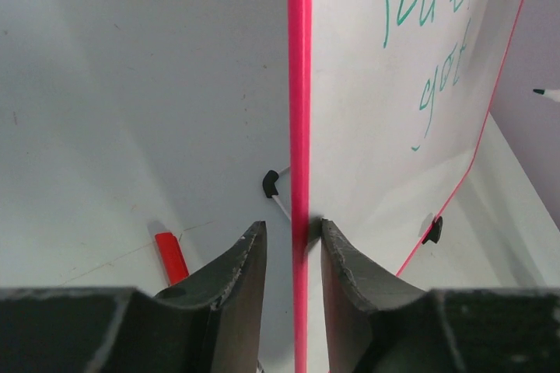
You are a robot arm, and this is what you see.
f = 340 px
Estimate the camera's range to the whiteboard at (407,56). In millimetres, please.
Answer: 163
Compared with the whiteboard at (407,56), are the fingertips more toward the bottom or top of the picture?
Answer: bottom
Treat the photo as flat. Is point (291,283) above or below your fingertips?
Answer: below
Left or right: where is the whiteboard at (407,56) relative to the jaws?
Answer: right
